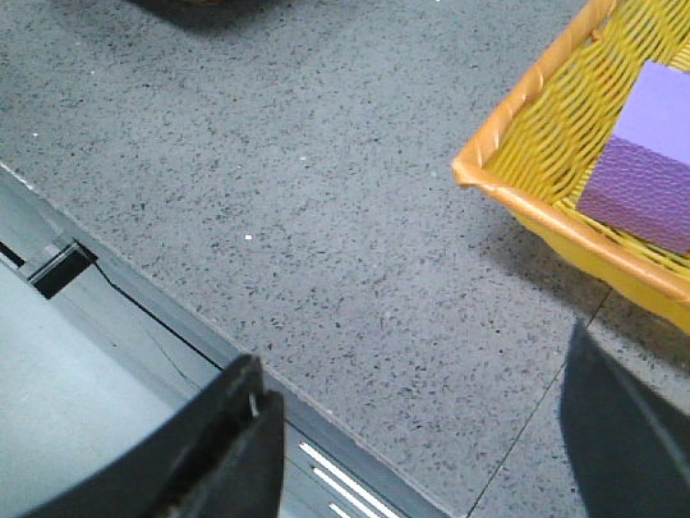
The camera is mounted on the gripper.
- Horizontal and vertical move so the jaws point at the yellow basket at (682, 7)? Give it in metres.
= 0.180 right, 0.057 up
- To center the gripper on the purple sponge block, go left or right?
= right
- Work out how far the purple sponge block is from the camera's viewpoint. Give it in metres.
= 0.287
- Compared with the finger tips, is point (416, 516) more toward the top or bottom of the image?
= bottom
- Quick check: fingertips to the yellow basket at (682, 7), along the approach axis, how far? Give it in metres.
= 0.351
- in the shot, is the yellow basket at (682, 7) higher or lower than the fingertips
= higher
